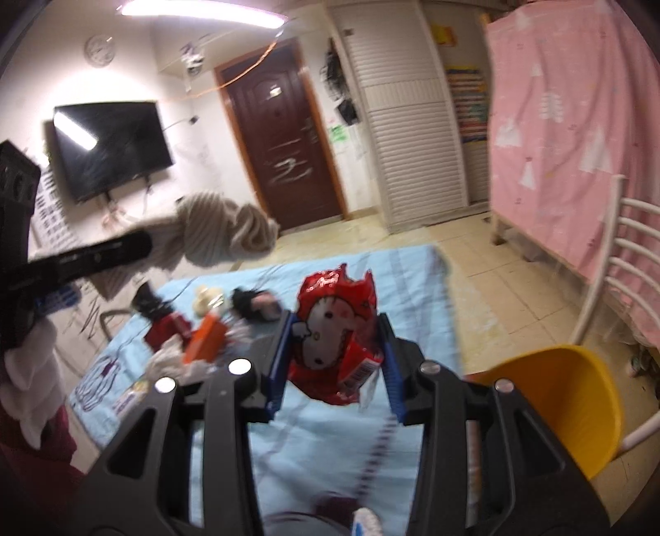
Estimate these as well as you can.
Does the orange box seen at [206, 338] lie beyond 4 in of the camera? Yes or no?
Yes.
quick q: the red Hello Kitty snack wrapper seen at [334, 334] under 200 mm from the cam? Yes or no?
Yes.
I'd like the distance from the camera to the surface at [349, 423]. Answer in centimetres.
16.4 cm.
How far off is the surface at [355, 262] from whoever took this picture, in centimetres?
36.9 cm.
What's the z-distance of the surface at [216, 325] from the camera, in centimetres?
23.8 cm.
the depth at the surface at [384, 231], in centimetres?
223.1 cm.
